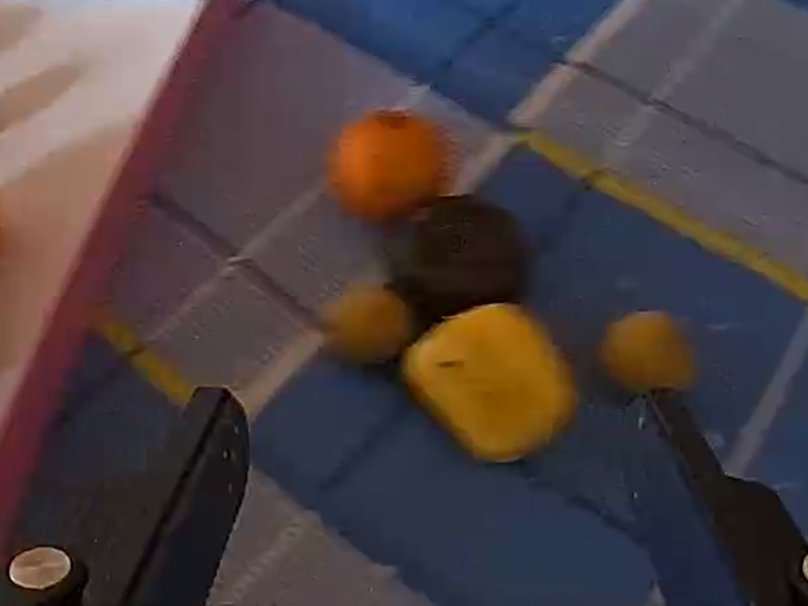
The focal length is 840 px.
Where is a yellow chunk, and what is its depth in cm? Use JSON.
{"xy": [486, 369], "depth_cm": 23.4}
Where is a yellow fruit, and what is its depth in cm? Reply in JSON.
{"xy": [644, 350], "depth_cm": 24.4}
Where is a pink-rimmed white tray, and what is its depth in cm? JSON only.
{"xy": [77, 48], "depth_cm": 35.7}
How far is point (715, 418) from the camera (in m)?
0.248
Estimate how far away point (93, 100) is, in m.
0.334
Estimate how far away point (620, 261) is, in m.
0.288
